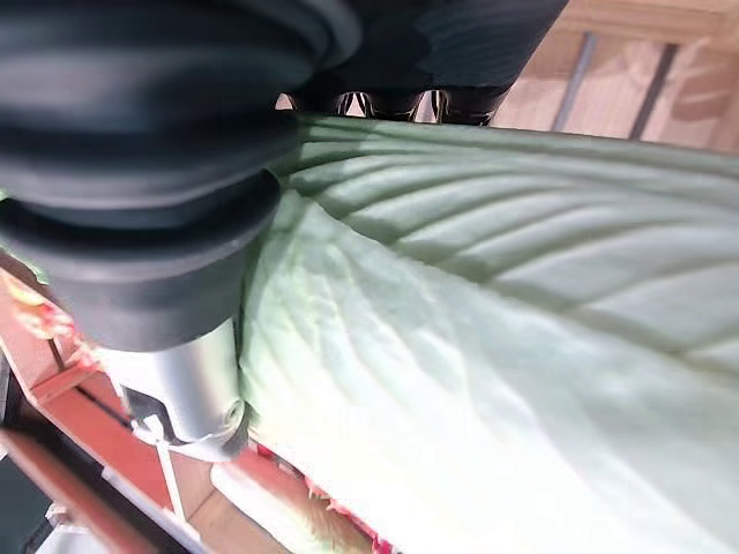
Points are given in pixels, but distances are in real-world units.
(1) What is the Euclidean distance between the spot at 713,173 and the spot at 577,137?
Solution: Looks like 1.9 cm.
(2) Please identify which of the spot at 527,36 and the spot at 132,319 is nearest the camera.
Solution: The spot at 132,319 is nearer.
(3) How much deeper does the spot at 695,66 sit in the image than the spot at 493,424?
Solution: That's about 29.2 cm.
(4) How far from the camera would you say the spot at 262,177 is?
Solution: Estimated at 6.8 cm.
